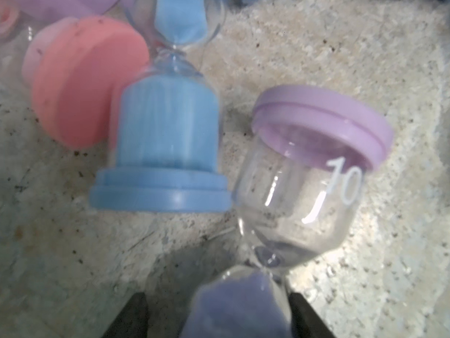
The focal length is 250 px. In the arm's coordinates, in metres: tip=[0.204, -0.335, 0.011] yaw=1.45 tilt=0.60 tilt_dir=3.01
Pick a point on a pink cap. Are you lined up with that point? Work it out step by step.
Pink cap: at (94, 57)
Going straight down, the gripper lands at: (216, 295)
Error right in the image ≈ -0.035 m
Error up in the image ≈ 0.074 m
Image right, in the arm's axes = (cos(yaw), sin(yaw)) = (cos(1.45), sin(1.45)) = (0.121, 0.993)
Image up, in the arm's axes = (-sin(yaw), cos(yaw)) = (-0.993, 0.121)
Move = error right × image right + error up × image up = -0.035 × (0.121, 0.993) + 0.074 × (-0.993, 0.121) = (-0.078, -0.026) m
Goal = tip + move = (0.204, -0.335) + (-0.078, -0.026) = (0.126, -0.361) m
Length of the move = √((-0.078)² + (-0.026)²) = 0.082 m
Lined up (within 0.02 m)? 0.082 ≥ 0.02, so no
